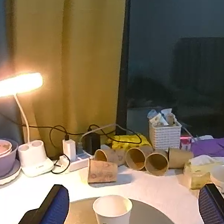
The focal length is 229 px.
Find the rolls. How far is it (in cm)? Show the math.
Pixel: (155, 162)
Endpoints: (144, 163), (168, 163)
Size in pixels = 168 - 144 = 24 px
Physical size: about 7.5 cm
Depth = focal length * physical size / size in pixels = 229 * 7.5 / 24 = 71.6 cm
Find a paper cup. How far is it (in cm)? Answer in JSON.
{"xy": [112, 219], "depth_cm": 38.3}
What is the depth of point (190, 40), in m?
1.016
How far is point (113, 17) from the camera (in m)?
0.625
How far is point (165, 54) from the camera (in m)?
0.976
